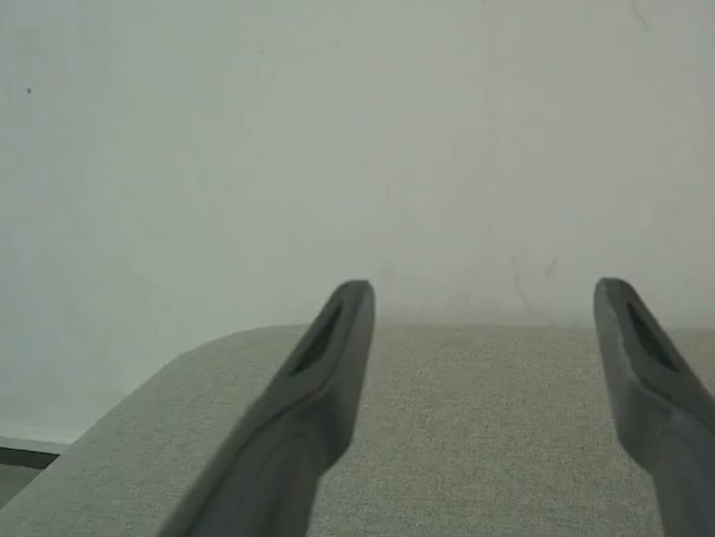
Question: Is the surface at (100, 229) at less than 1 m from the camera?
Answer: Yes.

Question: Distance of the surface at (511, 18) from the lens, in m? No need to be exact. Answer in a sentence.
Answer: Its depth is about 0.45 m.

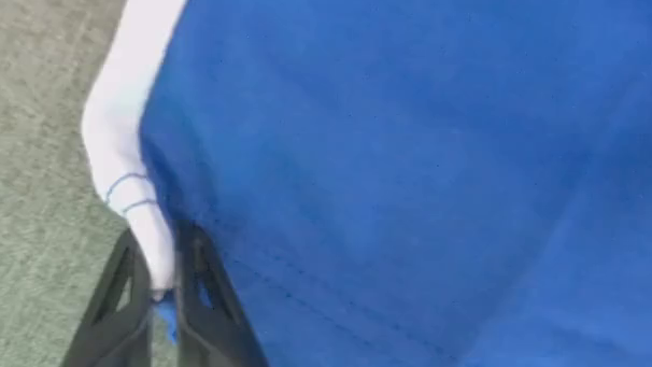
Question: Is the shorts at (469, 112) at less than 0.05 m from the camera?
Answer: No.

Question: Distance of the surface at (458, 140) from the lens, in m? No need to be exact. Answer in a sentence.
Answer: Its depth is about 0.11 m.

